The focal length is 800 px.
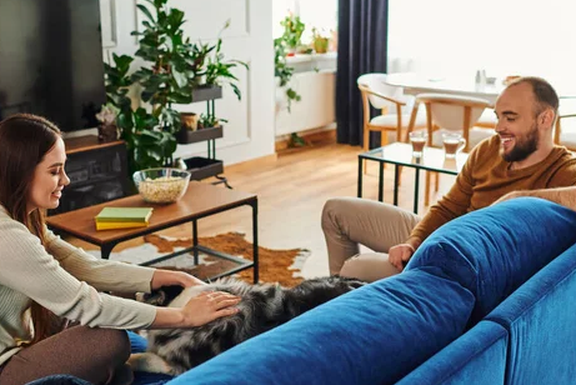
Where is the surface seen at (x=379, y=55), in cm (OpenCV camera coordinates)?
(76, -114, 665)

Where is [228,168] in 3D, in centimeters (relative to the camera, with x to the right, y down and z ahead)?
(-45, -18, 595)

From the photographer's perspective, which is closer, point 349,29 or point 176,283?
point 176,283

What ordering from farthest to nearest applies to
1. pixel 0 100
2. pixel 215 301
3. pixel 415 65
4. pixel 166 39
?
1. pixel 415 65
2. pixel 166 39
3. pixel 0 100
4. pixel 215 301

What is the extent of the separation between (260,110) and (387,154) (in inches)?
90.5

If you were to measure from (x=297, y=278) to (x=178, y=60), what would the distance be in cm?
172

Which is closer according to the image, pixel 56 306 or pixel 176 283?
pixel 56 306

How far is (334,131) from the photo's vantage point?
726cm

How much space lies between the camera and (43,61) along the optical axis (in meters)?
4.29

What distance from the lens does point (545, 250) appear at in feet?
6.19

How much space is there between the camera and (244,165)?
6.07 metres

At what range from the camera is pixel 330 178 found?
5.80m

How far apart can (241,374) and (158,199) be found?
2348 millimetres

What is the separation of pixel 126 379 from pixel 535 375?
917 mm

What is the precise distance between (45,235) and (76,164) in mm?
2343

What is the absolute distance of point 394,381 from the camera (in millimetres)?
1339

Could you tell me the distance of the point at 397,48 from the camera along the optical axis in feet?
22.2

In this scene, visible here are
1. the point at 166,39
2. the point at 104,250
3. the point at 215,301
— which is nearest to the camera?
the point at 215,301

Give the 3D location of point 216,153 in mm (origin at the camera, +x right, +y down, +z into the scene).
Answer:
(-522, -288, 5828)

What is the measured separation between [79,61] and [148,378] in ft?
9.64

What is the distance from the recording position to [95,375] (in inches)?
72.0

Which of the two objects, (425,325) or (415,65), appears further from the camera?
(415,65)

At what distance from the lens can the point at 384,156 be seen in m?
3.89
